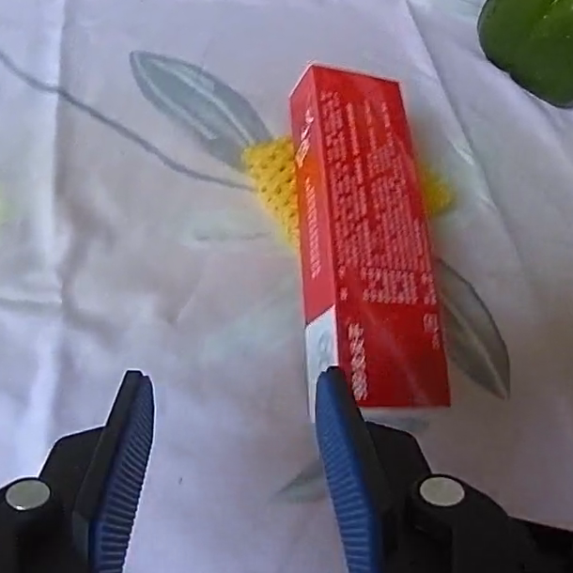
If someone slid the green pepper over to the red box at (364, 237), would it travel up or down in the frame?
down
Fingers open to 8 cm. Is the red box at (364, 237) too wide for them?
nope
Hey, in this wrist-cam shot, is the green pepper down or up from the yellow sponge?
up
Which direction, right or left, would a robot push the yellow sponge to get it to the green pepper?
right
